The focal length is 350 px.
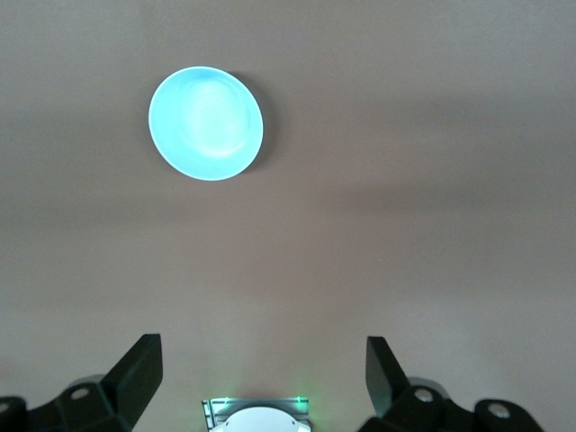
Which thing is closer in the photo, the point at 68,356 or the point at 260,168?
the point at 260,168

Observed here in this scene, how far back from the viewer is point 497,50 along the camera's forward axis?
0.374 m

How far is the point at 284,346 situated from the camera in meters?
0.572

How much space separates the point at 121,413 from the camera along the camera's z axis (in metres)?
0.114

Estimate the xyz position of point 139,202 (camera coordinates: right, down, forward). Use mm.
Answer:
(-196, -20, 453)

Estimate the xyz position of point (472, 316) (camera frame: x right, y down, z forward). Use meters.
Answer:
(0.288, 0.156, 0.546)

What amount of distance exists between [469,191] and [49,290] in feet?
2.015

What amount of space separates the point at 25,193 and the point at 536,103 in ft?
2.093

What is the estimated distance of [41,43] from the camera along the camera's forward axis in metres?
0.368

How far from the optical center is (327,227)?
472mm

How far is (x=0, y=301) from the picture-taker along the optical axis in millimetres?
526

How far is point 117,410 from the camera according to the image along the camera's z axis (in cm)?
11.2

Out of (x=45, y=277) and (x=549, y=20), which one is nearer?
(x=549, y=20)

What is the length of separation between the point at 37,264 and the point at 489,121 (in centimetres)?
63.1

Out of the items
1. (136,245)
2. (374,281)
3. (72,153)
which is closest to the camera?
(72,153)

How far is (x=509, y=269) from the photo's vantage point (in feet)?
1.659

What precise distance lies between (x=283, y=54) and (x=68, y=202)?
1.090ft
